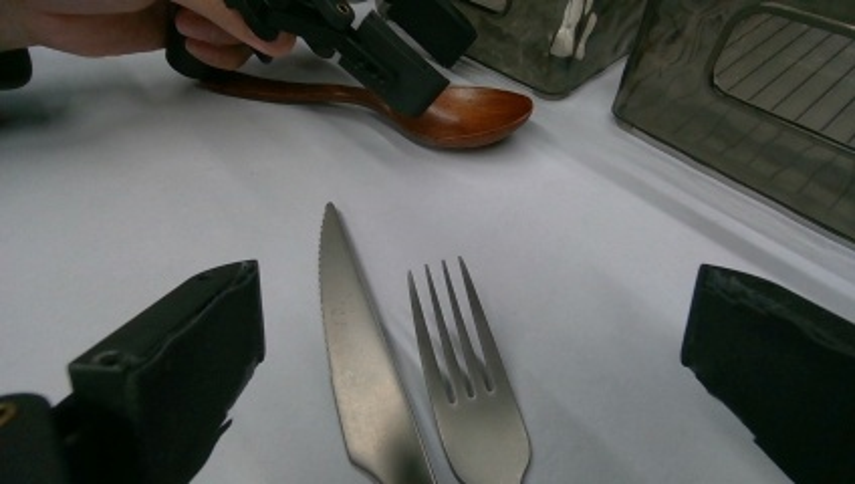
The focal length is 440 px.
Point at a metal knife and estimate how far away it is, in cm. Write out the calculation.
Position in the image: (376, 416)
Edge pixels: (329, 361), (384, 342)
Apparent size = sqrt((384 - 329)^2 + (361 - 342)^2) = 58 px
Physical size ≈ 1.8 cm
Distance from the camera = focal length * physical size / apparent size = 440 * 1.8 / 58 = 13.7 cm
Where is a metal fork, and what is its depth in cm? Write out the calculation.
Position in the image: (476, 410)
Edge pixels: (429, 389), (501, 365)
Apparent size = sqrt((501 - 429)^2 + (389 - 365)^2) = 76 px
Physical size ≈ 2.3 cm
Distance from the camera = focal length * physical size / apparent size = 440 * 2.3 / 76 = 13.3 cm
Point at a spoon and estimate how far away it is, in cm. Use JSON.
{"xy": [472, 115], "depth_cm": 19.0}
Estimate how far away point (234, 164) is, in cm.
20.2
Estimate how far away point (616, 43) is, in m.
0.217
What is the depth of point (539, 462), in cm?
11.6
